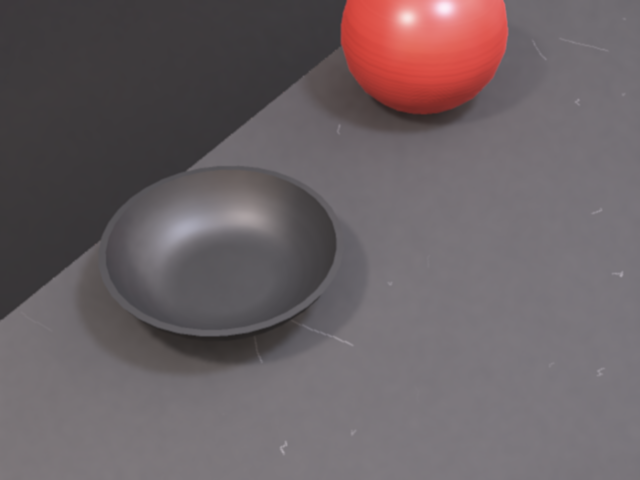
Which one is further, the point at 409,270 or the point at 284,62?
the point at 284,62

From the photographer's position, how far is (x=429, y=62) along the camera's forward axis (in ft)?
1.501

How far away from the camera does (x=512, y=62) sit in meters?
0.542

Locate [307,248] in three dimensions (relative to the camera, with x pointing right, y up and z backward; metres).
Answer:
(-0.005, -0.004, -0.420)

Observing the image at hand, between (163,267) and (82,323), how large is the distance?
0.042m

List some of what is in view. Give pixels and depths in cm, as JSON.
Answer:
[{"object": "bowl", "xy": [221, 252], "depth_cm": 42.7}]

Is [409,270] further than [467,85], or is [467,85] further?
[467,85]

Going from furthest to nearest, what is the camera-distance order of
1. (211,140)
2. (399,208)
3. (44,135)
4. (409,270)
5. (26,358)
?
(211,140), (44,135), (399,208), (409,270), (26,358)

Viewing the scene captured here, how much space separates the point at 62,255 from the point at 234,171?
0.256 m

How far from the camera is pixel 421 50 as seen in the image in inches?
17.91

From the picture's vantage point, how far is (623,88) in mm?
523

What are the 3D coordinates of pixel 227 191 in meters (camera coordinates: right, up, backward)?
(-0.042, 0.022, -0.438)

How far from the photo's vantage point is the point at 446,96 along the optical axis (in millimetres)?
473

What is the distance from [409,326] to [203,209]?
10.9 cm

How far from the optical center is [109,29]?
0.601 meters

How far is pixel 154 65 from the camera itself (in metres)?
0.651

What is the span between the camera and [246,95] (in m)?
0.761
